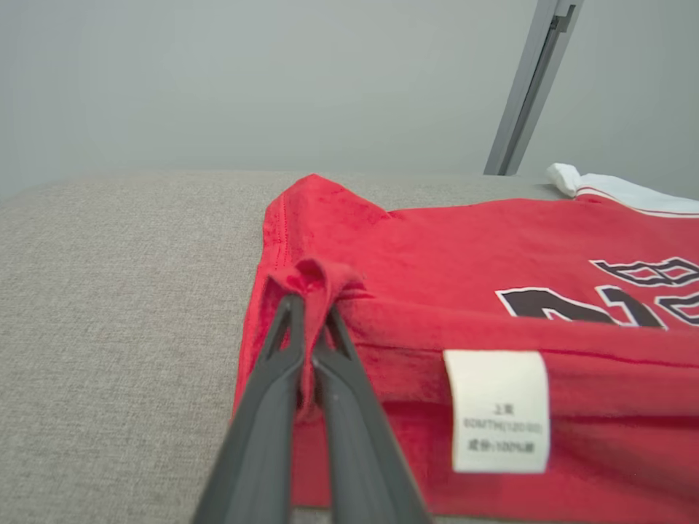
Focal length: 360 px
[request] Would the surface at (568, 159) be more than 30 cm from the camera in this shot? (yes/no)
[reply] yes
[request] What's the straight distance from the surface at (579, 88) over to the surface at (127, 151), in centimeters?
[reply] Somewhere around 77.0 cm.
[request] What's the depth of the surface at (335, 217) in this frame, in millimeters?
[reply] Looks like 244 mm.
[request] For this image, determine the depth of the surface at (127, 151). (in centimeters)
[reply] About 60.4 cm.
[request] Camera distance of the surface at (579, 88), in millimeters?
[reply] It's 608 mm away.
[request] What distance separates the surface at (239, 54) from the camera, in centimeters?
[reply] I'd estimate 53.3 cm.
